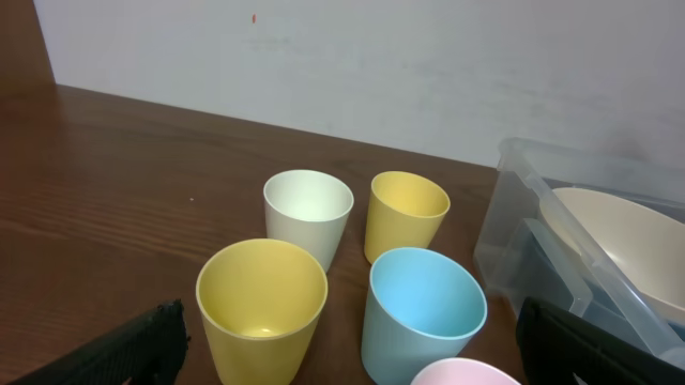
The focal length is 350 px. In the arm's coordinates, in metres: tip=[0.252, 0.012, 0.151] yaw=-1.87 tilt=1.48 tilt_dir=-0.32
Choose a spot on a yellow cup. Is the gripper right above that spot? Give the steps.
Yellow cup: pixel (410, 201)
Going straight down, the gripper lands: below the picture
Gap right in the picture ≈ 0.089 m
Gap up in the picture ≈ 0.237 m
Picture right, in the arm's axes = (cos(yaw), sin(yaw)) = (cos(-1.87), sin(-1.87)) = (-0.295, -0.956)
Picture up, in the arm's axes = (-sin(yaw), cos(yaw)) = (0.956, -0.295)
Move = gap right * picture right + gap up * picture up = 0.089 * (-0.295, -0.956) + 0.237 * (0.956, -0.295) = (0.200, -0.155) m
Target = tip + move = (0.252, 0.012) + (0.200, -0.155) = (0.452, -0.143) m
Distance to move = sqrt(0.200^2 + (-0.155)^2) = 0.253 m
Lined up (within 0.02 m)? 0.253 >= 0.02, so no
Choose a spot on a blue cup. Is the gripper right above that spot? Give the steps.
Blue cup: pixel (426, 305)
Going straight down, the gripper lands: below the picture
Gap right in the picture ≈ 0.090 m
Gap up in the picture ≈ 0.122 m
Picture right, in the arm's axes = (cos(yaw), sin(yaw)) = (cos(-1.87), sin(-1.87)) = (-0.295, -0.956)
Picture up, in the arm's axes = (-sin(yaw), cos(yaw)) = (0.956, -0.295)
Move = gap right * picture right + gap up * picture up = 0.090 * (-0.295, -0.956) + 0.122 * (0.956, -0.295) = (0.090, -0.122) m
Target = tip + move = (0.252, 0.012) + (0.090, -0.122) = (0.342, -0.110) m
Distance to move = sqrt(0.090^2 + (-0.122)^2) = 0.152 m
Lined up (within 0.02 m)? 0.152 >= 0.02, so no
